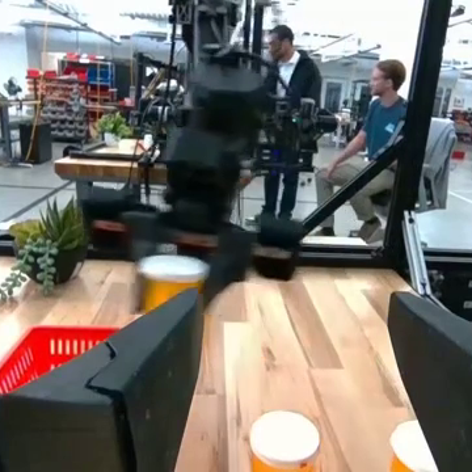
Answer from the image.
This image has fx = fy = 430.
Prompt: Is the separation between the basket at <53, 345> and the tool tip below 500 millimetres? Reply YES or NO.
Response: YES

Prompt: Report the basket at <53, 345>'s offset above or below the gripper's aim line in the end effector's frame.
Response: down 174 millimetres

